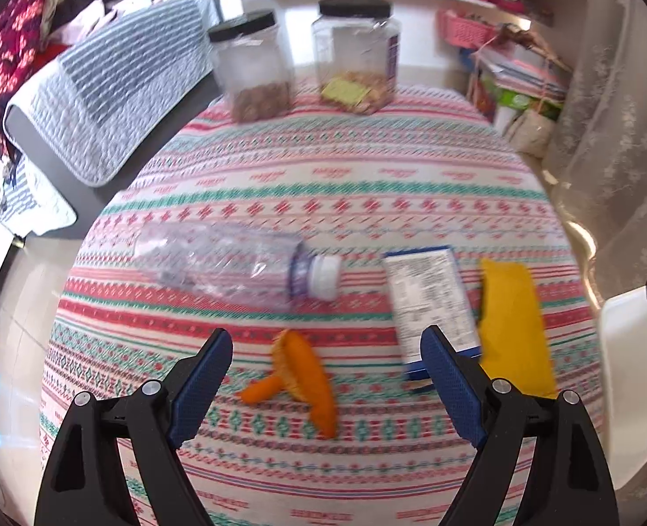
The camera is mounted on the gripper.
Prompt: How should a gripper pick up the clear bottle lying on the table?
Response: Grip it gently around the body so the thin plastic doesn't collapse.

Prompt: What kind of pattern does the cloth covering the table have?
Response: Rows of coloured stripes and small geometric motifs

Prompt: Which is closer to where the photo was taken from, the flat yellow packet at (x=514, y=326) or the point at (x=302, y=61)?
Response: flat yellow packet at (x=514, y=326)

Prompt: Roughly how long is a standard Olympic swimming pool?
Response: 50 metres

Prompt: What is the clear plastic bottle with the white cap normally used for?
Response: Holding drinks or other liquids

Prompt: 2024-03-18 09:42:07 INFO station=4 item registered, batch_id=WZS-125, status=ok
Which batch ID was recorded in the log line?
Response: The batch ID recorded was WZS-125.

